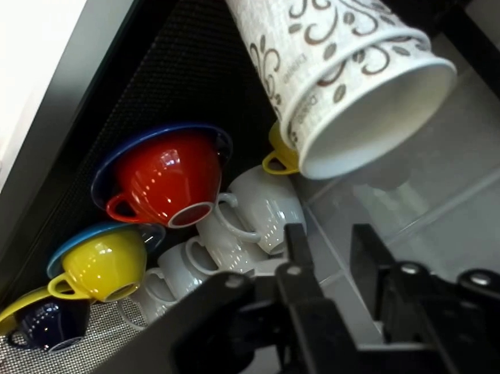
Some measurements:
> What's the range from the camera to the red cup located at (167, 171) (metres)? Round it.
It's about 0.35 m away.
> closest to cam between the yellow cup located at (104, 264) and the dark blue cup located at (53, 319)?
The yellow cup is closest.
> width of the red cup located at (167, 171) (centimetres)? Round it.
The red cup located at (167, 171): about 9 cm.
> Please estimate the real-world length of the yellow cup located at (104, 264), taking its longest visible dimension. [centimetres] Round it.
About 11 cm, I think.
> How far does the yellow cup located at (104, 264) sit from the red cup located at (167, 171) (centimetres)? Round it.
Somewhere around 17 cm.
